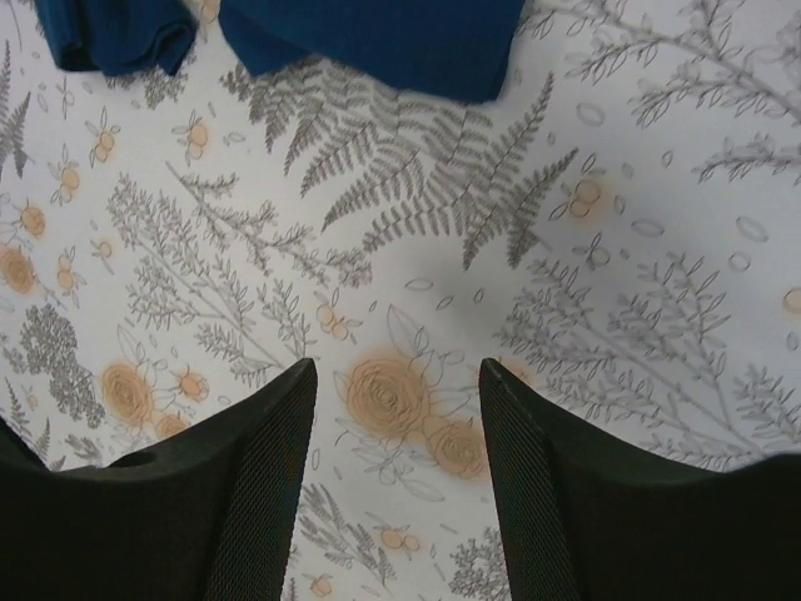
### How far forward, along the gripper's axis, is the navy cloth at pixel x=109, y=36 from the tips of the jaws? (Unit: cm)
The navy cloth at pixel x=109, y=36 is 14.7 cm ahead.

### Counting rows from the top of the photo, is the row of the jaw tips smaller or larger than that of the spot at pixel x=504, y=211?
The row number is larger for the jaw tips.

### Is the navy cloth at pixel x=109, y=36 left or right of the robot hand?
Left, no doubt.

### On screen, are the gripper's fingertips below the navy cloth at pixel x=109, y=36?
Yes.

